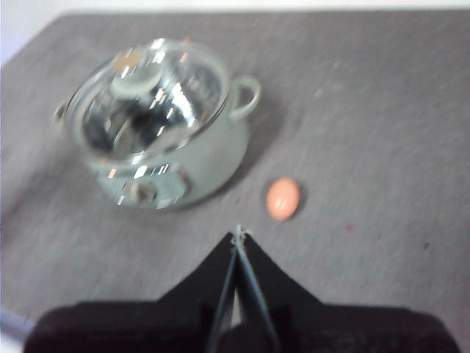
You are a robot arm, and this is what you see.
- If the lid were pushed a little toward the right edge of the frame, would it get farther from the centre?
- No.
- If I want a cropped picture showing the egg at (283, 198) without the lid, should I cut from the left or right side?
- Left.
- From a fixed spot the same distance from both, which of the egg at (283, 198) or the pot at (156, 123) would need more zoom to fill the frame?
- The egg.
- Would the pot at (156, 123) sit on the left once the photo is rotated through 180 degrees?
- No.
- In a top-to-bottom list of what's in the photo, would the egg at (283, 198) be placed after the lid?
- Yes.
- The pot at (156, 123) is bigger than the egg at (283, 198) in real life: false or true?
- True.
